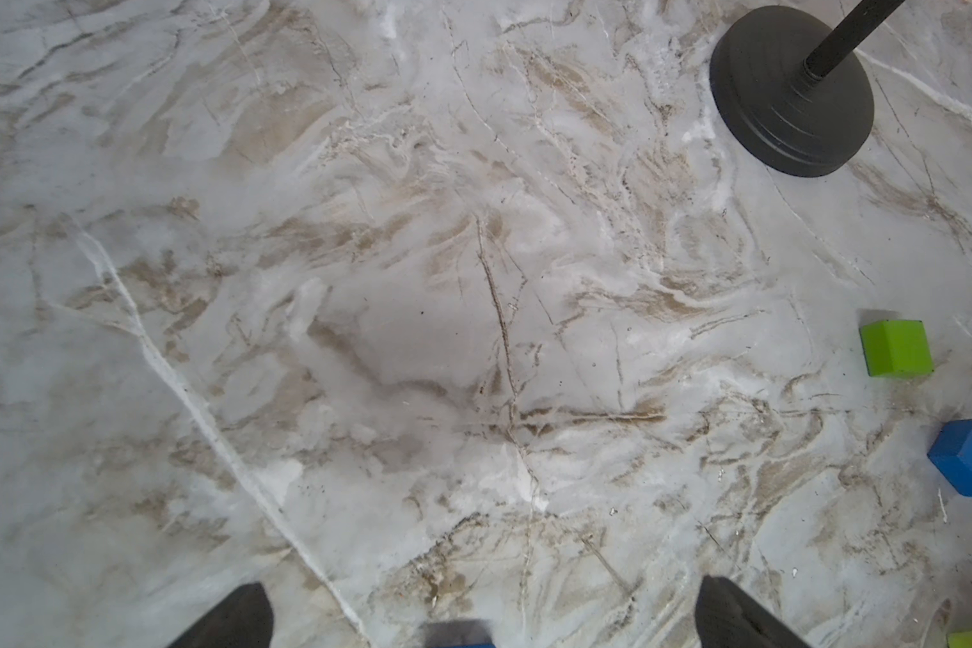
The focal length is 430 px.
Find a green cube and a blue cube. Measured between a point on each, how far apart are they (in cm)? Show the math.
Green cube: pixel (893, 342), depth: about 25.1 cm
Blue cube: pixel (965, 454), depth: about 24.4 cm
Gap in the image plane: about 6.9 cm
Depth gap = 25.1 - 24.4 = 0.7 cm
Total distance = sqrt(gap in the image plane^2 + depth gap^2) = sqrt(6.9^2 + 0.7^2) = 6.9 cm
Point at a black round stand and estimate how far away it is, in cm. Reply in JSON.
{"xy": [791, 89], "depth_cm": 27.3}
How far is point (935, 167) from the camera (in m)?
0.312
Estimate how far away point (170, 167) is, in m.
0.206
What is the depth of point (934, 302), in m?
0.285
